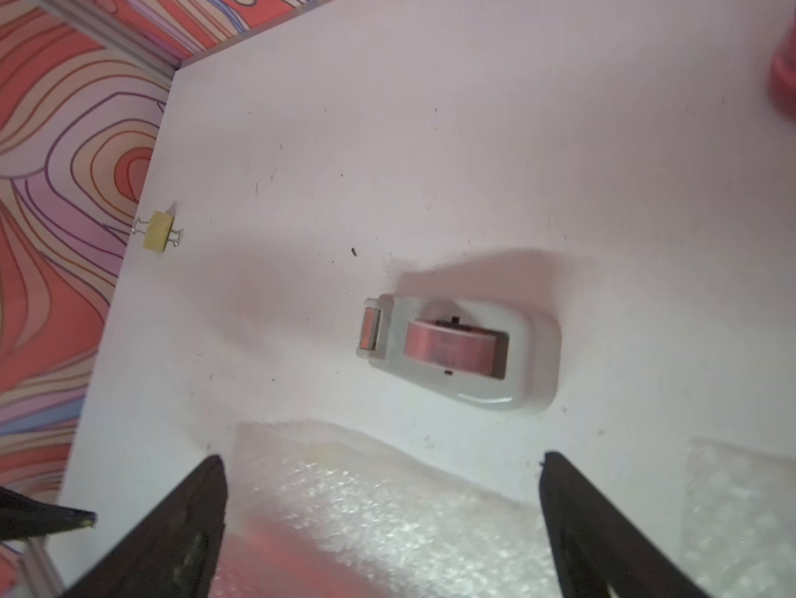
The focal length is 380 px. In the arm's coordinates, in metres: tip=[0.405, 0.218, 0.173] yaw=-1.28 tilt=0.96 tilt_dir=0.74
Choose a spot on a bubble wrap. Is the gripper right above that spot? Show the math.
Bubble wrap: pixel (790, 531)
Where the gripper would land: (536, 442)
Offset right in the picture ≈ 0.100 m
Offset up in the picture ≈ -0.028 m
Picture right, in the arm's axes = (cos(yaw), sin(yaw)) = (cos(-1.28), sin(-1.28)) = (0.287, -0.958)
Picture up, in the arm's axes = (-sin(yaw), cos(yaw)) = (0.958, 0.287)
Move = offset right × picture right + offset up × picture up = 0.100 × (0.287, -0.958) + (-0.028) × (0.958, 0.287) = (0.002, -0.104) m
New position = tip + move = (0.405, 0.218) + (0.002, -0.104) = (0.407, 0.114) m
Distance to move = √(0.002² + (-0.104)²) = 0.104 m
Lined up (within 0.02 m)? 0.104 ≥ 0.02, so no
